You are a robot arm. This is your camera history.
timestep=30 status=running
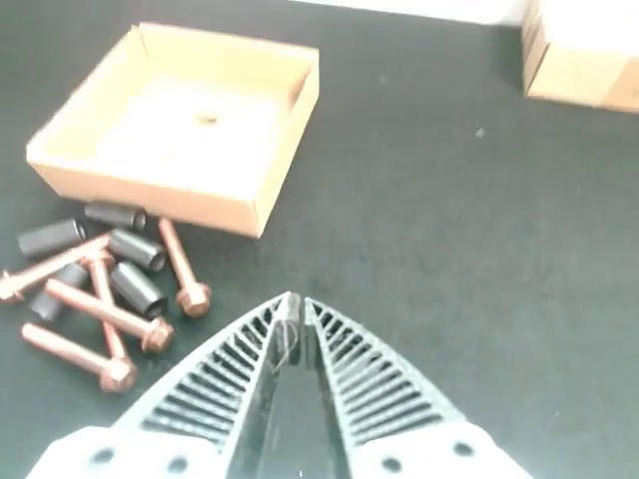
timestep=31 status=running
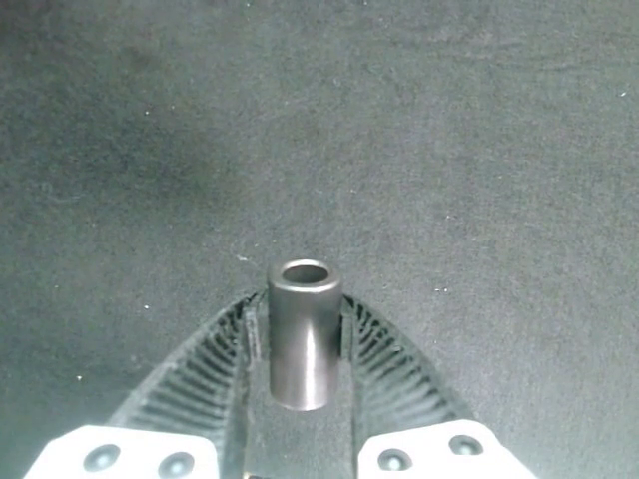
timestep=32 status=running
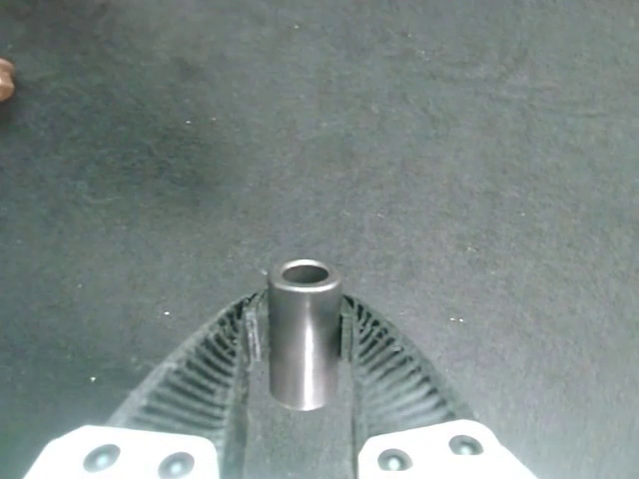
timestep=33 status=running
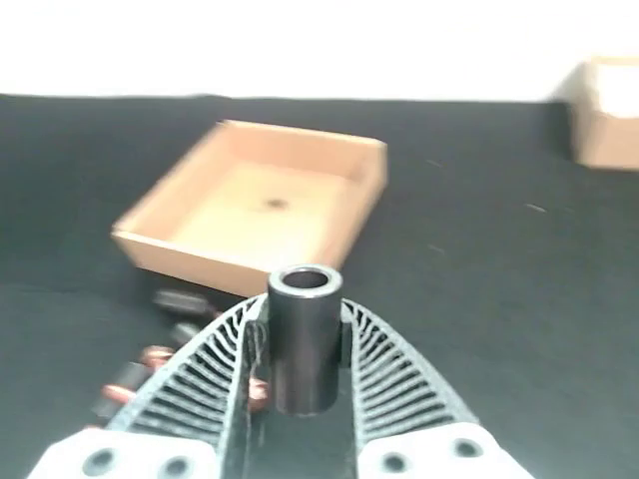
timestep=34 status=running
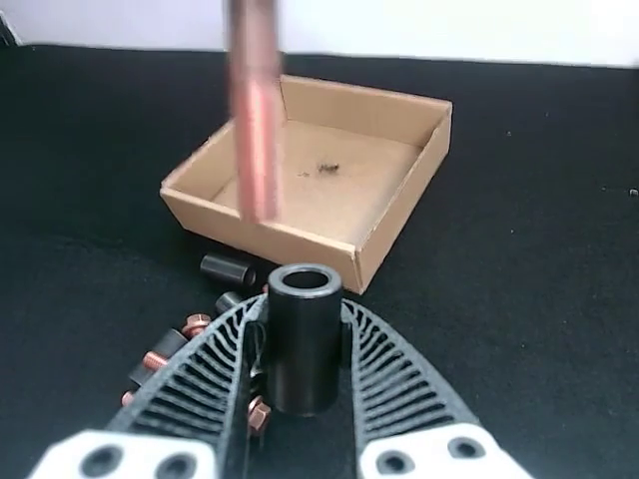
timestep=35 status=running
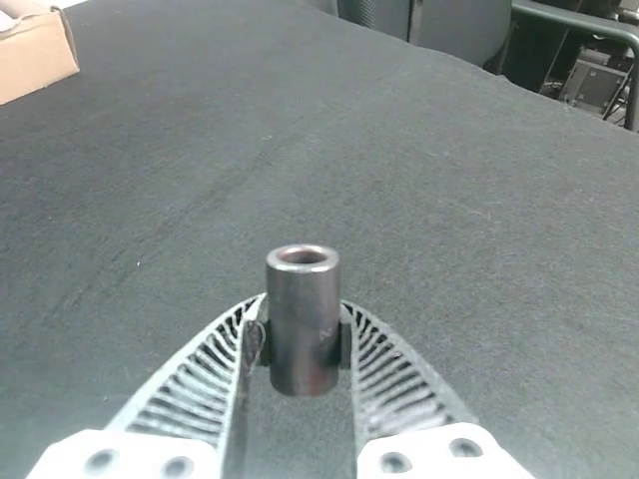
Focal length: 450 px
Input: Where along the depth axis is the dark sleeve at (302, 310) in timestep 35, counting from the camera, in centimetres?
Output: 11.5
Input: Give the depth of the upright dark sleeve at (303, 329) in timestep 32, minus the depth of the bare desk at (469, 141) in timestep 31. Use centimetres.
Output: -9.2
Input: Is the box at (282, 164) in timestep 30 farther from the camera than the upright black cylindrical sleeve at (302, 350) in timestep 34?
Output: Yes.
